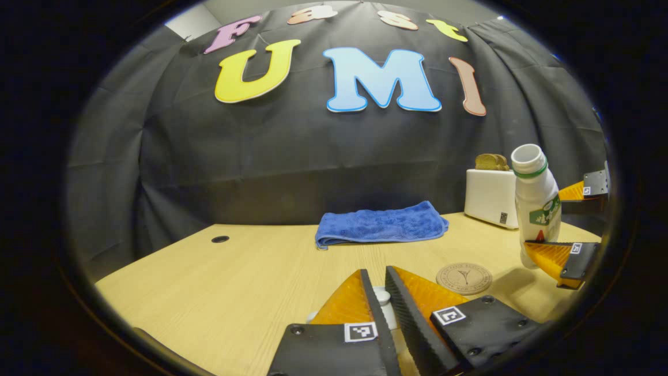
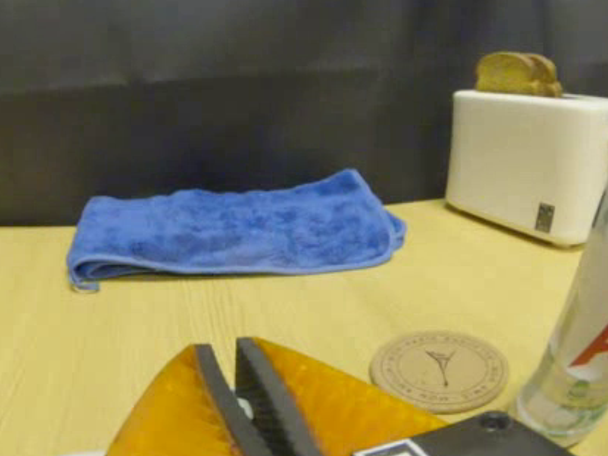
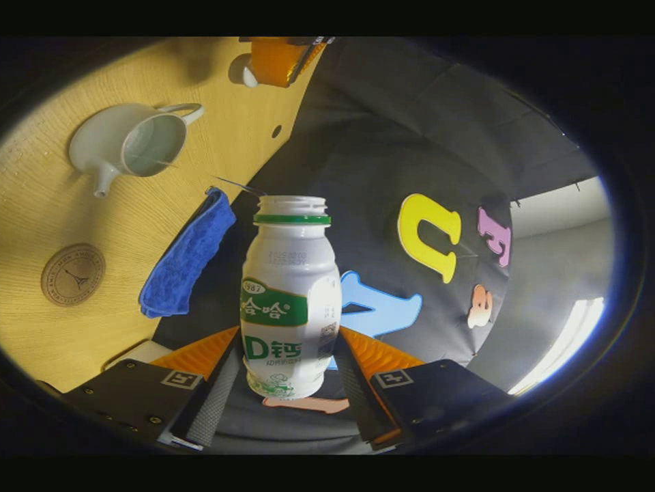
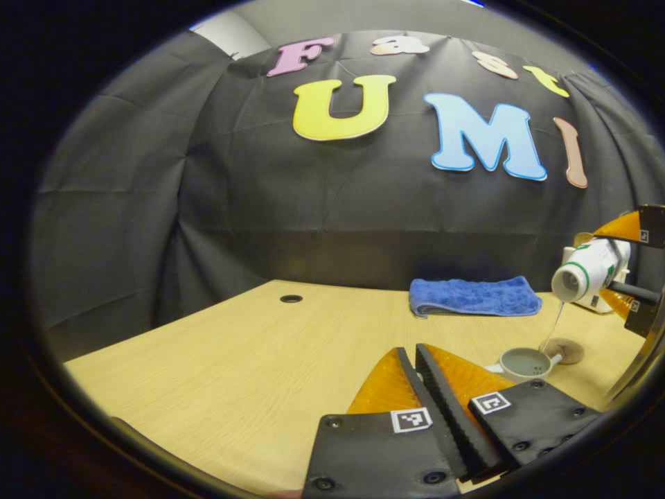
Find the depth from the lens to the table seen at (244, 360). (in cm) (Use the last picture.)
Around 26.7 centimetres
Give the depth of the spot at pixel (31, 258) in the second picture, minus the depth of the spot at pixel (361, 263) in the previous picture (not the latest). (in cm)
-9.5 centimetres
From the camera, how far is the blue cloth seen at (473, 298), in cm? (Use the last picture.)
Around 43.9 centimetres
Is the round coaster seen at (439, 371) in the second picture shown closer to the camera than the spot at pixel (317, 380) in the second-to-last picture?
No
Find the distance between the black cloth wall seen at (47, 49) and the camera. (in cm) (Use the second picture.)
Around 44.1 centimetres
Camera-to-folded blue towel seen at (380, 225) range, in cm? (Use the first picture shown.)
Around 46.4 centimetres
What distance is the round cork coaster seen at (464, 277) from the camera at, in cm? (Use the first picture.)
Around 19.7 centimetres
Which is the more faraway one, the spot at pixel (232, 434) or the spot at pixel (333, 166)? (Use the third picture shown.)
The spot at pixel (333, 166)
